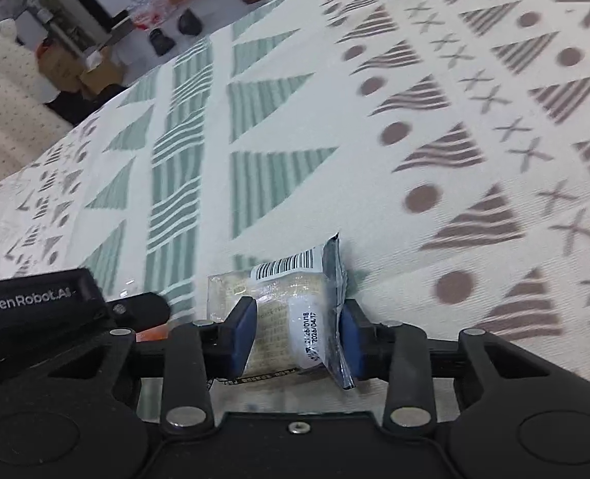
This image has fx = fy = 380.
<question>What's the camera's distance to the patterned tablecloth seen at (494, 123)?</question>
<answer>Roughly 0.174 m</answer>
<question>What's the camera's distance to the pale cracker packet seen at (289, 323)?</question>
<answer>Roughly 0.130 m</answer>
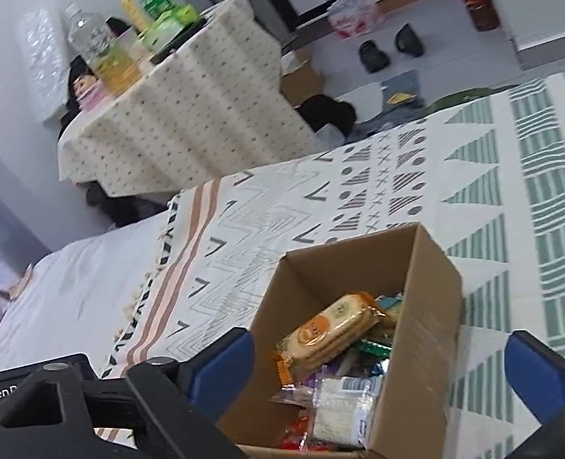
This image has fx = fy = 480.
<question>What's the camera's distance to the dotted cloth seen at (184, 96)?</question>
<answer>Roughly 0.957 m</answer>
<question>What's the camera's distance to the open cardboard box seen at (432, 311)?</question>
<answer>Roughly 0.346 m</answer>
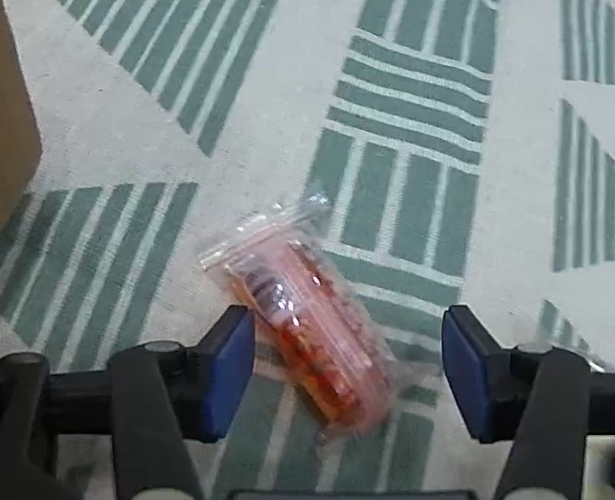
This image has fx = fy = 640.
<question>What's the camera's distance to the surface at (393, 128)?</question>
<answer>Roughly 0.204 m</answer>
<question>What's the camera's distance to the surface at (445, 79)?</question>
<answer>Roughly 0.217 m</answer>
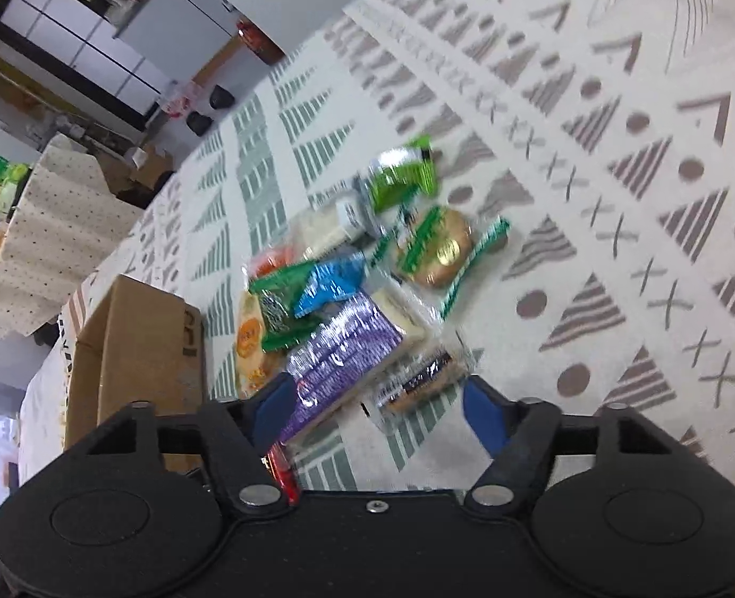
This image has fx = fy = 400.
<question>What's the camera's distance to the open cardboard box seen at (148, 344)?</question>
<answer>Roughly 0.298 m</answer>
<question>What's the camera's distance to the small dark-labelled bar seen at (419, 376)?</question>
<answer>Roughly 0.201 m</answer>
